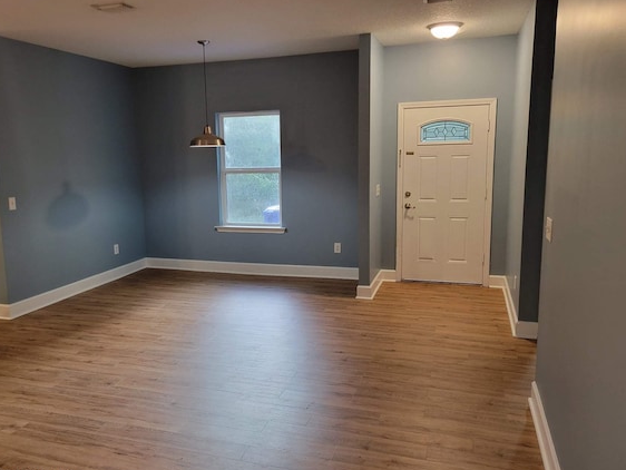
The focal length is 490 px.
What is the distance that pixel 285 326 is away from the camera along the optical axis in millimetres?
4284

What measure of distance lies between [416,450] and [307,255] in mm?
3689

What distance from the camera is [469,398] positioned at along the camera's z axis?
301 centimetres

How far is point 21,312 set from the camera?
15.2 feet

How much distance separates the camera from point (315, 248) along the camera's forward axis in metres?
5.98

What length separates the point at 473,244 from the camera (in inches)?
216

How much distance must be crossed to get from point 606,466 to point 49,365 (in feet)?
11.4

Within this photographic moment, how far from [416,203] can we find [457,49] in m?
1.68

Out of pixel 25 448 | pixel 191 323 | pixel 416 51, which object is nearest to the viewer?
pixel 25 448

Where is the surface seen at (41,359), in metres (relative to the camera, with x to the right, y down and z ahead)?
(-2.06, 0.94, 3.64)

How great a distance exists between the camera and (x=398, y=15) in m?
4.06

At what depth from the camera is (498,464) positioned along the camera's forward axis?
236cm

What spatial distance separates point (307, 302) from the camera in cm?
499

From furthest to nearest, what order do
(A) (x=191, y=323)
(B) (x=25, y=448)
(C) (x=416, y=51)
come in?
1. (C) (x=416, y=51)
2. (A) (x=191, y=323)
3. (B) (x=25, y=448)

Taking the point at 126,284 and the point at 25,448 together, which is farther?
the point at 126,284

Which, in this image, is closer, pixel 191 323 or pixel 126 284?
pixel 191 323

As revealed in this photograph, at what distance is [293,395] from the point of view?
120 inches

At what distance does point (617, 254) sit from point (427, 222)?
419 cm

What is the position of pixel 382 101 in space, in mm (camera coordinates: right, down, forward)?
(773, -1483, 5465)

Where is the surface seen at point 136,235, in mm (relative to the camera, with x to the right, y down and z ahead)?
(-2359, 7, 6447)

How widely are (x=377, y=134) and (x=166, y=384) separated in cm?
335

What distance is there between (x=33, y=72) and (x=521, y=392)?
16.6ft
